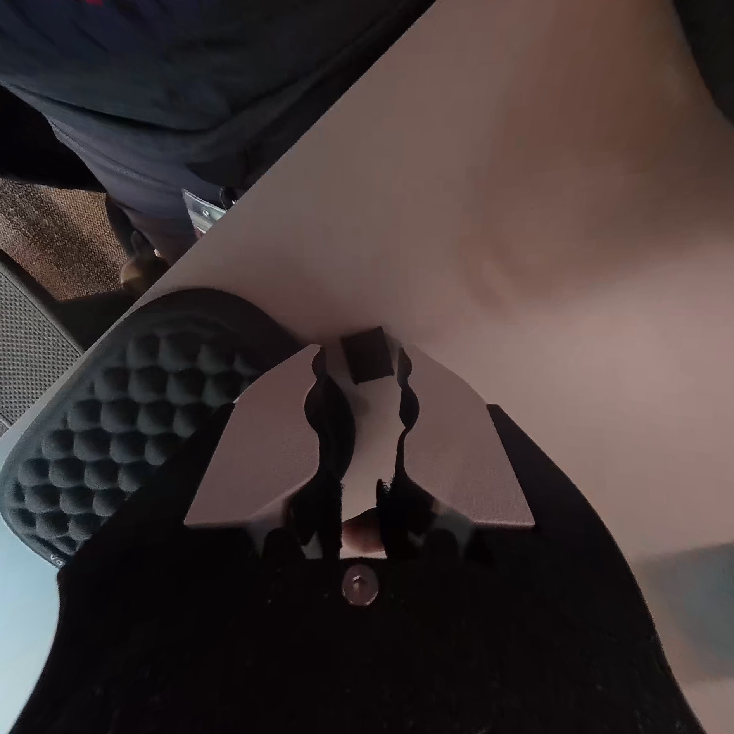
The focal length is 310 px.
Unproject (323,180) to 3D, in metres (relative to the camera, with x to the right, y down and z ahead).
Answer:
(-0.019, -0.078, 0.131)

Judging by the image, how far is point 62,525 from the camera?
157 mm

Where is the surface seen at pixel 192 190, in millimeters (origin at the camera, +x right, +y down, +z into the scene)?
(-102, -103, 183)

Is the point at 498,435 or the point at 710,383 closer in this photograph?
the point at 498,435

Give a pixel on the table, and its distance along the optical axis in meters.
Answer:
(518, 197), 0.131 meters

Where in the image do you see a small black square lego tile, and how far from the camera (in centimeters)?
(367, 359), 15.1 centimeters

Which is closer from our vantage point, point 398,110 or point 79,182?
point 398,110

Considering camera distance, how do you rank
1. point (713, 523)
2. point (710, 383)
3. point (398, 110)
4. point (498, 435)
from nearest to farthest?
1. point (498, 435)
2. point (398, 110)
3. point (710, 383)
4. point (713, 523)

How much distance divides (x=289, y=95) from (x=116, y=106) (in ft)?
0.230

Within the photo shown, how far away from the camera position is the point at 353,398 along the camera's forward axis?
0.515ft

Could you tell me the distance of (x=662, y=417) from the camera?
0.155 m

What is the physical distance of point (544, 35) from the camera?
11.7 cm

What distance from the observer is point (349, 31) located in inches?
4.75

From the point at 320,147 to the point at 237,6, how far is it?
4.5 cm

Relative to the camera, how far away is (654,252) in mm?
135

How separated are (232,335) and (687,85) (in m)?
0.202

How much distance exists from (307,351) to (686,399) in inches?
7.19

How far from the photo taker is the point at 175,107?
0.418 feet

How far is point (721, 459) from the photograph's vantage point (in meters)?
0.160
